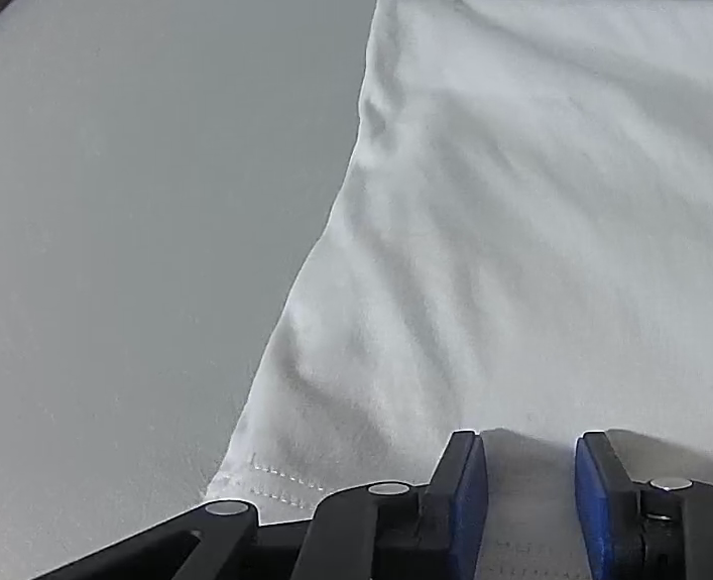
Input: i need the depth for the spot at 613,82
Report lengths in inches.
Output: 10.0 inches
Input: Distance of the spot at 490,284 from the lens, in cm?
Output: 20.8 centimeters
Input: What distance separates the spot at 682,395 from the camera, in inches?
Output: 6.7 inches
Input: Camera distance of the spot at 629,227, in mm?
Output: 209 millimeters
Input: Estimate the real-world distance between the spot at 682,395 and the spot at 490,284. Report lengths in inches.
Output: 2.5 inches
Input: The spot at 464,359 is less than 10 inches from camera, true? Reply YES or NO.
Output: YES
